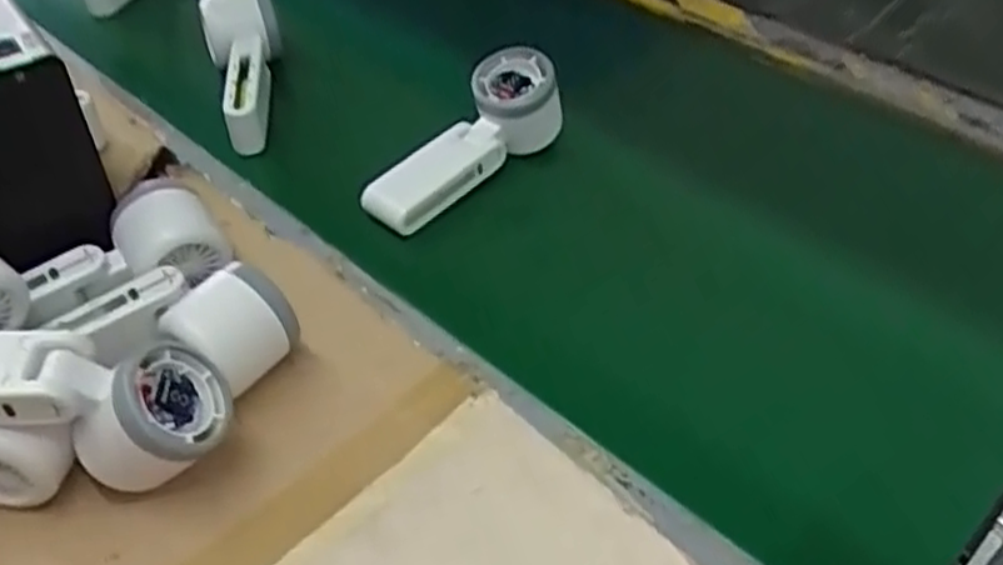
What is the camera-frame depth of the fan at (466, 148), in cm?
62.2
